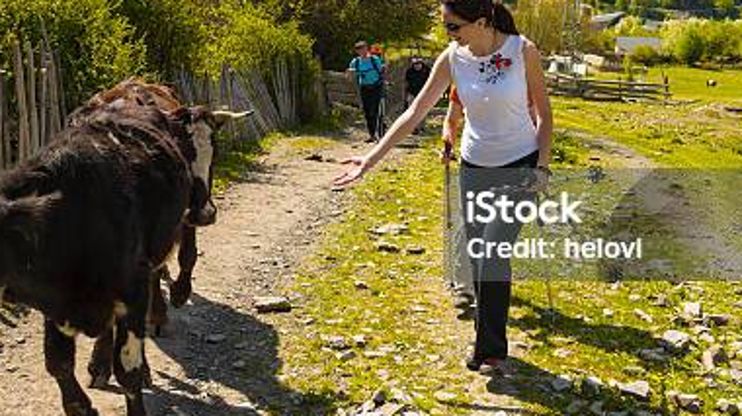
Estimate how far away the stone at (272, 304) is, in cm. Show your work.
Edge pixels: (253, 306), (291, 304)
True size ≈ 37.5 cm
Size in pixels = √((291 − 253)² + (306 − 304)²) = 38 px
Focal length ≈ 970 px
Distance = focal length × true size / size in pixels = 970 × 37.5 / 38 = 957.2 cm
